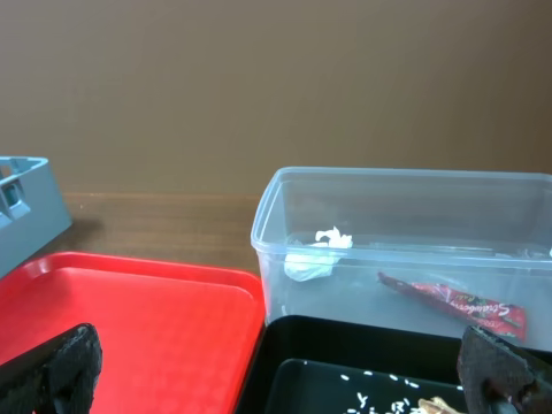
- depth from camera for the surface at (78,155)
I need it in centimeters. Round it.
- 65 centimeters
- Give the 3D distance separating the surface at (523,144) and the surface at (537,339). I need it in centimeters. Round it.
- 36 centimeters
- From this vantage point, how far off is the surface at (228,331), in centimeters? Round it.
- 35 centimeters
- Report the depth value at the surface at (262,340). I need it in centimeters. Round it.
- 29 centimeters
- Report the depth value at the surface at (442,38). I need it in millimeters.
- 512 millimeters
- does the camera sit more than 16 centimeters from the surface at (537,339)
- Yep
